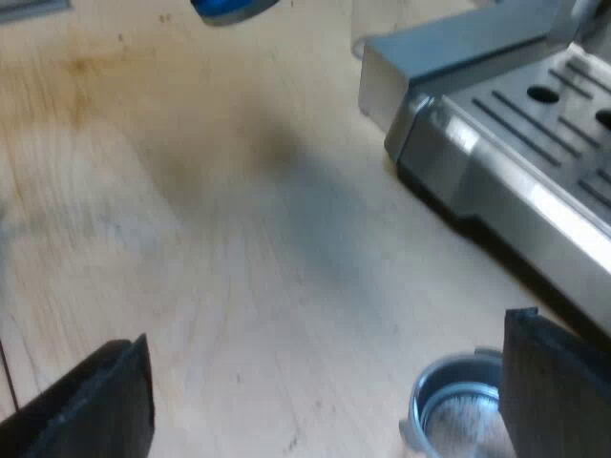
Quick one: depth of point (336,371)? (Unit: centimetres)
about 28.3 centimeters
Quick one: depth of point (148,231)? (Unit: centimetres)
about 34.0 centimeters
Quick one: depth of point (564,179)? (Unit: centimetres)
about 29.7 centimeters
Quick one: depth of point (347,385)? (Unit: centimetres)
about 27.8 centimeters
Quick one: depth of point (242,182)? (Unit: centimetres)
about 37.1 centimeters
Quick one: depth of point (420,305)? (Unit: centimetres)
about 31.1 centimeters
